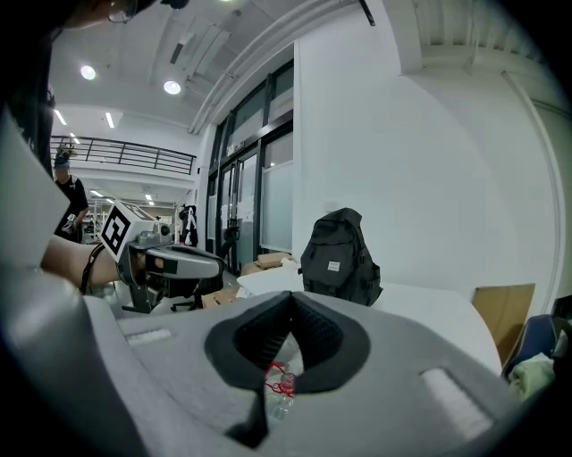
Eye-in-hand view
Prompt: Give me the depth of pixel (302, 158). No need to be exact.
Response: It's about 1198 millimeters away.

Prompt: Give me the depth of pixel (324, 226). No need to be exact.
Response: It's about 578 millimeters away.

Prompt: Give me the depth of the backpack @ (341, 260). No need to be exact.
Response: It's about 448 millimeters away.

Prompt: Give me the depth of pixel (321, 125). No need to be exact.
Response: It's about 1067 millimeters away.

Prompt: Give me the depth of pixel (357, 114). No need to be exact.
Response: It's about 849 millimeters away.

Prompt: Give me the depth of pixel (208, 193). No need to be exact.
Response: It's about 3606 millimeters away.

